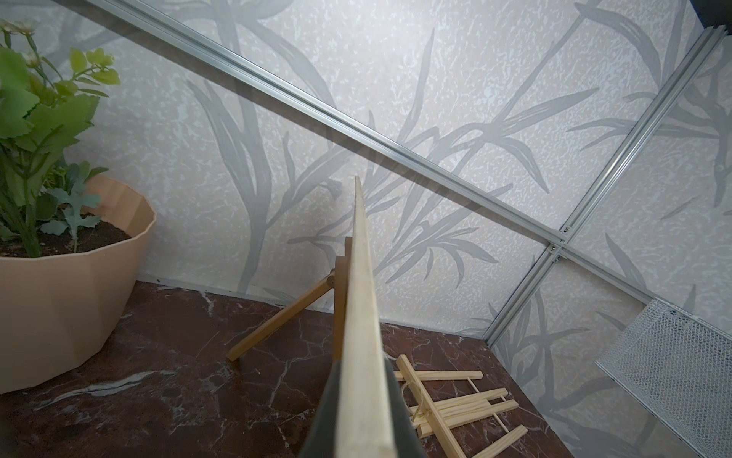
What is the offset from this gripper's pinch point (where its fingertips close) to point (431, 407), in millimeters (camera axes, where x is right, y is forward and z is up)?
(124, 376, -258)

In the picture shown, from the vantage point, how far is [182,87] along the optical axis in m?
0.396

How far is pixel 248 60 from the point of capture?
384 mm

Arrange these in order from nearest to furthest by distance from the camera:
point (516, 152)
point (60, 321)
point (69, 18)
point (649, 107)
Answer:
point (60, 321)
point (69, 18)
point (516, 152)
point (649, 107)

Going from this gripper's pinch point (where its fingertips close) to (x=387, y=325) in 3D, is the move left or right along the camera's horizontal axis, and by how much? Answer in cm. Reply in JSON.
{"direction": "right", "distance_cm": 6.1}

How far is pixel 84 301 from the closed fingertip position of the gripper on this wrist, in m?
0.338

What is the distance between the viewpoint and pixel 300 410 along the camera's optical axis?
1.305 ft

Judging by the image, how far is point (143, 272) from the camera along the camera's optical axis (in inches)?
19.29

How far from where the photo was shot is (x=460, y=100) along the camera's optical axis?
0.535 metres

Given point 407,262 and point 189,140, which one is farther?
point 407,262

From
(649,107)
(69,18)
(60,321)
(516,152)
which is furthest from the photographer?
(649,107)

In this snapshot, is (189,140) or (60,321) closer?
(60,321)

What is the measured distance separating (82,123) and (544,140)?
2.698 ft

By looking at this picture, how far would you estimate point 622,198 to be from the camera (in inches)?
27.54

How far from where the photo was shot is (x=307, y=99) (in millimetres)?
417

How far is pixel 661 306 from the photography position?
54.3cm

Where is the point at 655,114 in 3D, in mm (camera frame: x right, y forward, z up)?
(760, 668, 277)

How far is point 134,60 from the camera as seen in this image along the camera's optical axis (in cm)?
36.7

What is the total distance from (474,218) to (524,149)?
19.3cm

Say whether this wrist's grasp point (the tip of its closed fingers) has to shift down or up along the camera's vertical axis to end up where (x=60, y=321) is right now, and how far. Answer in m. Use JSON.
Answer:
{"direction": "down", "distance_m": 0.038}

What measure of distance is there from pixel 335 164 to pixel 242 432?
426mm

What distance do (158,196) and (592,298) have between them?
1.039 meters

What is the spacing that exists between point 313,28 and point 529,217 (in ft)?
2.142

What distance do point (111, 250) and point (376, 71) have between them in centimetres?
45.1

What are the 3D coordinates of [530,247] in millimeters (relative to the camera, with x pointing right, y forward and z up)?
(513, 790, -57)

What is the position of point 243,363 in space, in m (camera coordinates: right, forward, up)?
(-0.197, 0.418, -0.207)

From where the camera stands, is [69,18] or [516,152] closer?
[69,18]
